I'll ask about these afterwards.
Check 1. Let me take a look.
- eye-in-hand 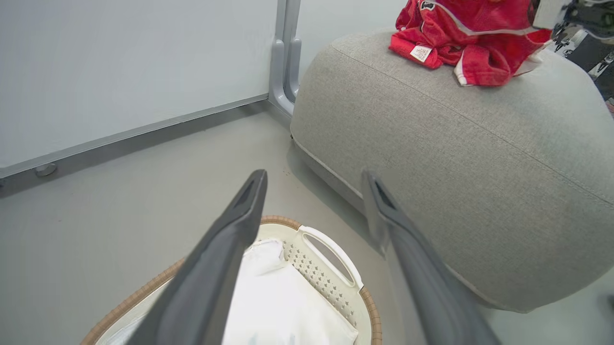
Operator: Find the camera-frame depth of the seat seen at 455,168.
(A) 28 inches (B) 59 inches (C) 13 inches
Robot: (C)
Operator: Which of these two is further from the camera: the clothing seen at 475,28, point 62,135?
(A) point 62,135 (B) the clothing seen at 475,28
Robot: (A)
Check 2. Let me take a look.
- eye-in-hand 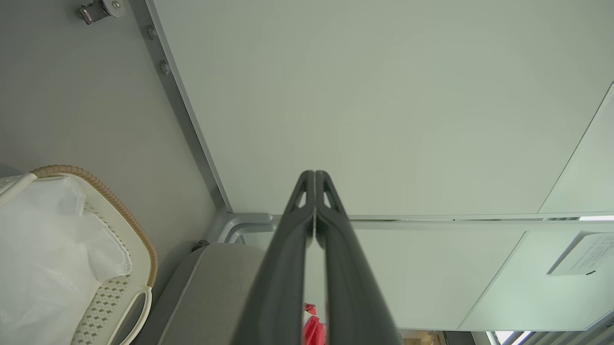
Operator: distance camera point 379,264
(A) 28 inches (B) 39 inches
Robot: (B)
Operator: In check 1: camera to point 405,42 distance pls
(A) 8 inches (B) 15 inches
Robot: (B)
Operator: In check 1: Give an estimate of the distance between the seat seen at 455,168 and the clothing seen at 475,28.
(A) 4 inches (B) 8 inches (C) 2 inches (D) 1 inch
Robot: (B)
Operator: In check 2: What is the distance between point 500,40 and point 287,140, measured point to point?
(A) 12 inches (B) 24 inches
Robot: (B)
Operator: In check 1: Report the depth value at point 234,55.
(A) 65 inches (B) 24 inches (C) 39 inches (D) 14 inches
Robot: (B)
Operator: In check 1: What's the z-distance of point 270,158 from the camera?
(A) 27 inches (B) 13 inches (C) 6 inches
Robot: (A)
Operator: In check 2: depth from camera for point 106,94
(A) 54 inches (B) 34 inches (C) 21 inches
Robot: (C)
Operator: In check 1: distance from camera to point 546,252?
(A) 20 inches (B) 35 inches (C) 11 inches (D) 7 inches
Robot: (C)
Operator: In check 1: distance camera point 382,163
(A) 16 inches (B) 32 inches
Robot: (A)
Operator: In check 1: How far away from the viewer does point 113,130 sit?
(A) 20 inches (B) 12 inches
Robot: (A)
